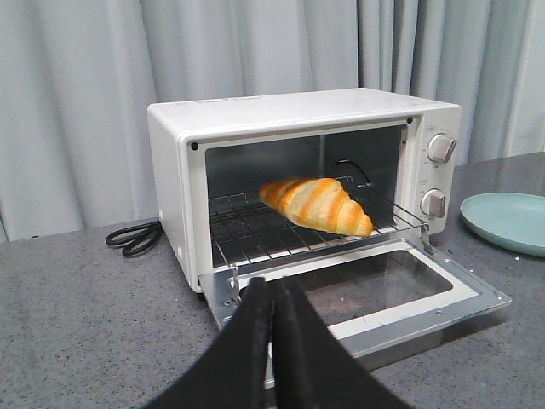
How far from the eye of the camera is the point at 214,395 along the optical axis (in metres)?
0.06

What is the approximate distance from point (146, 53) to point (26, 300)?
1.240 ft

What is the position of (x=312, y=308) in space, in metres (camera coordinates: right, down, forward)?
(0.008, 0.026, 0.091)

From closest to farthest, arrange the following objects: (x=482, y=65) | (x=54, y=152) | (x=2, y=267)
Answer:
(x=2, y=267) < (x=54, y=152) < (x=482, y=65)

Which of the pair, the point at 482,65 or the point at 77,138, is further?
the point at 482,65

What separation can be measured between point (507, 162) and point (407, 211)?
21.36 inches

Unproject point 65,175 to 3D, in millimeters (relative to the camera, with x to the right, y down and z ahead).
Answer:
(-320, -18, 653)

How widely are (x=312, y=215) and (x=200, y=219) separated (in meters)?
0.12

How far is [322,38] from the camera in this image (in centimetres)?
75.9

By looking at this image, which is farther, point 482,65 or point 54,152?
point 482,65

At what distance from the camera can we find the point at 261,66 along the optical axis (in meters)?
0.73

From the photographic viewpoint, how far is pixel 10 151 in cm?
61.0

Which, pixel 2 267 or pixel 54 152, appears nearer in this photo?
pixel 2 267

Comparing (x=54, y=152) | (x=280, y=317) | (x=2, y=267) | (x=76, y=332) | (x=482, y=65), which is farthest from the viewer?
(x=482, y=65)

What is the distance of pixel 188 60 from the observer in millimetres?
689

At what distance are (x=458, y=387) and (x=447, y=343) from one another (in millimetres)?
54

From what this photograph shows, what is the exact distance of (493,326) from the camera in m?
0.44

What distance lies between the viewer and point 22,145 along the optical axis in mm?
614

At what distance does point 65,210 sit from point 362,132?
1.550 ft

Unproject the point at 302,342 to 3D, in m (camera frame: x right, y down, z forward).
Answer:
(0.006, 0.029, 0.078)

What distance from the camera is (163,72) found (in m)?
0.68

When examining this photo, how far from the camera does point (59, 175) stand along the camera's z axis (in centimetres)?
64.6

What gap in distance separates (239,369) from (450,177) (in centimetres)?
52.9
